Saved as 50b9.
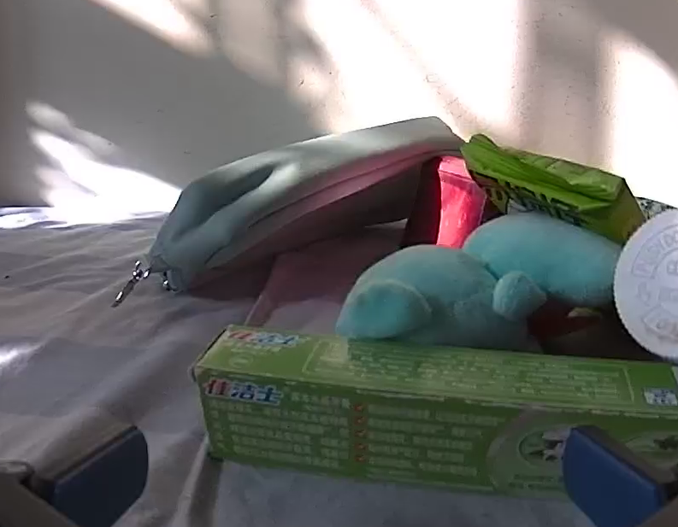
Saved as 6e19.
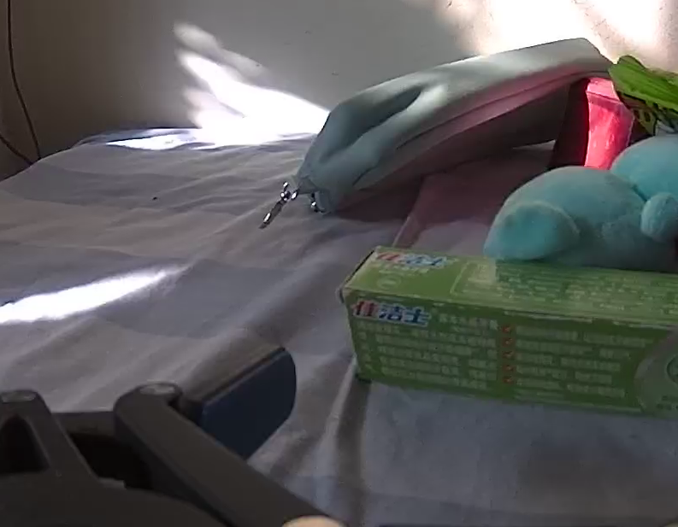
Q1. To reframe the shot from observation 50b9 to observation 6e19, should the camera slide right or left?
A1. Left.

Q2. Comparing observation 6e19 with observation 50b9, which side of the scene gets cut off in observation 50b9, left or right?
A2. Left.

